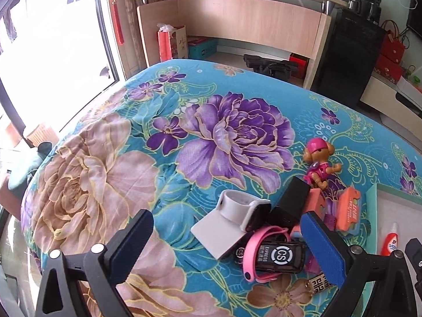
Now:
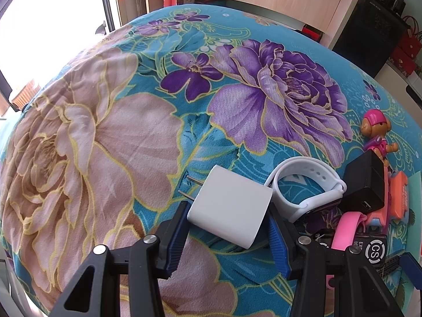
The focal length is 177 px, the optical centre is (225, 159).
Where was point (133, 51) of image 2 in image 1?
[127, 116]
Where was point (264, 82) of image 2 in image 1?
[218, 134]
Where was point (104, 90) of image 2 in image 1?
[109, 148]
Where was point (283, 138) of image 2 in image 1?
[224, 176]
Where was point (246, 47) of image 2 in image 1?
[209, 104]
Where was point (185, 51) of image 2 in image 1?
[163, 115]
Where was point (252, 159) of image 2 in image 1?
[200, 191]
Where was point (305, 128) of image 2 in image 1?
[244, 167]
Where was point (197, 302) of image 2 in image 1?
[161, 280]
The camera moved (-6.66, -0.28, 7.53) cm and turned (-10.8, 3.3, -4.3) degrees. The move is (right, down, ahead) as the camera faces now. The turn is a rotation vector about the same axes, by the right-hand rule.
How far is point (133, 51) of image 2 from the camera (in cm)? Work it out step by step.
Match in image 1: (127, 116)
Lens distortion: too large to triangulate
Estimated depth ≈ 17.7 cm
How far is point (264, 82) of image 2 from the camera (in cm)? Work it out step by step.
Match in image 1: (218, 134)
Lens distortion: too large to triangulate
Estimated depth ≈ 18.4 cm
